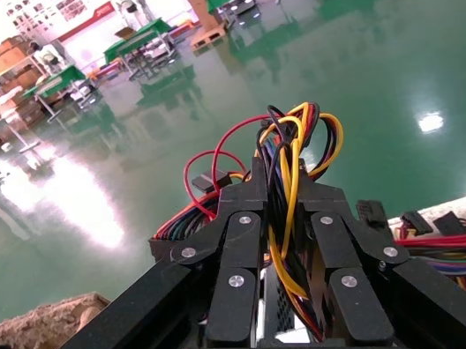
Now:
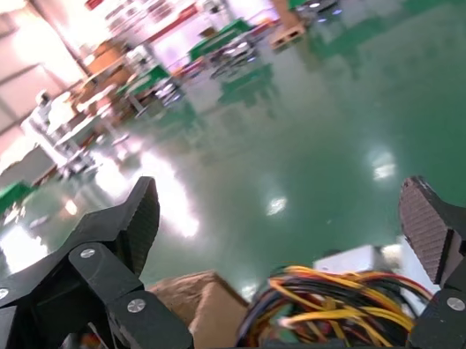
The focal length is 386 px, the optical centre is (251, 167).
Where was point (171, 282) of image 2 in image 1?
[47, 310]
